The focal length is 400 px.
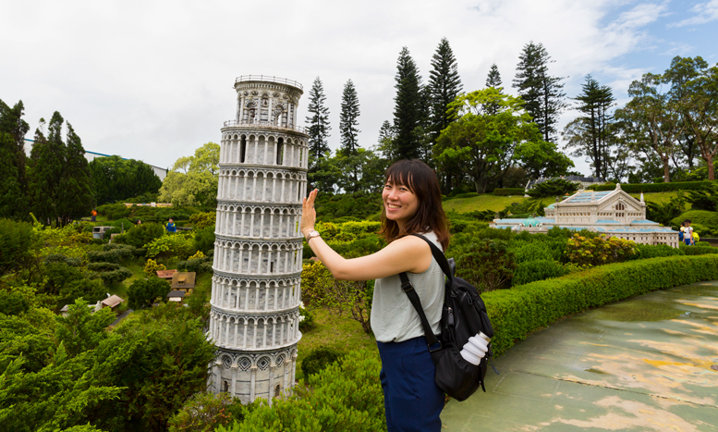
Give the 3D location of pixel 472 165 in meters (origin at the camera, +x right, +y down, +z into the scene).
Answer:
(11.60, -5.19, 41.12)

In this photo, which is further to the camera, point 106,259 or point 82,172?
point 82,172

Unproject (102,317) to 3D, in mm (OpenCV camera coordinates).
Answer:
(-5358, 2120, 8406)

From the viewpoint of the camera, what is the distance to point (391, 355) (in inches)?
86.0

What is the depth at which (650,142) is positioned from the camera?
137 ft

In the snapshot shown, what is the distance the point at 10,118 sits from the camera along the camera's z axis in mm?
31953

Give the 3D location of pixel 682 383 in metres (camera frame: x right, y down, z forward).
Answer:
(5.06, 2.62, 6.30)

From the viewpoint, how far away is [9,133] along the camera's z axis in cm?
3116

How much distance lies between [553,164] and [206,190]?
3776 cm

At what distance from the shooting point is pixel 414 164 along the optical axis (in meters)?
2.30

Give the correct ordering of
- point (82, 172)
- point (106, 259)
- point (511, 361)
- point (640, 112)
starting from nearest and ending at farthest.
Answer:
point (511, 361) < point (106, 259) < point (82, 172) < point (640, 112)

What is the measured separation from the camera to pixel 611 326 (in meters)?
10.0

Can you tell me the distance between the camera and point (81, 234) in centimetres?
2839

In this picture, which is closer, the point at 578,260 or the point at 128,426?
the point at 128,426

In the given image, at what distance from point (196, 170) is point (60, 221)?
1839 centimetres

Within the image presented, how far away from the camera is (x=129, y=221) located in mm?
36656

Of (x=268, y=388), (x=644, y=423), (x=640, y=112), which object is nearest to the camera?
(x=644, y=423)

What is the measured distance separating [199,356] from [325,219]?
2692 cm

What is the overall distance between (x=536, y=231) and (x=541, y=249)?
23.9ft

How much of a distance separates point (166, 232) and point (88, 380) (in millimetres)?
26403

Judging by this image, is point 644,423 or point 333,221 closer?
point 644,423

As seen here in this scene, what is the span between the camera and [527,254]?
1453cm

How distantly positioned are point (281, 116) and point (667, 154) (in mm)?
42073
